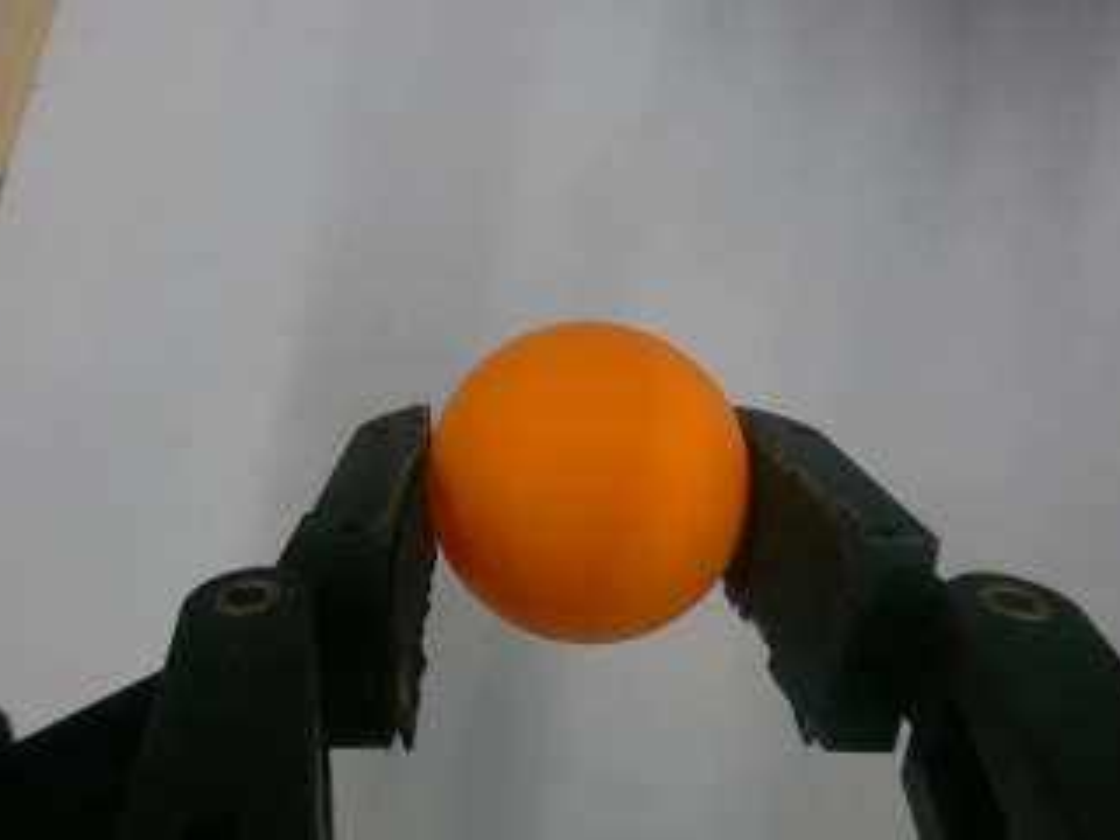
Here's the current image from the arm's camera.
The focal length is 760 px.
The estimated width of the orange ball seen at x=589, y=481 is 0.034 metres.
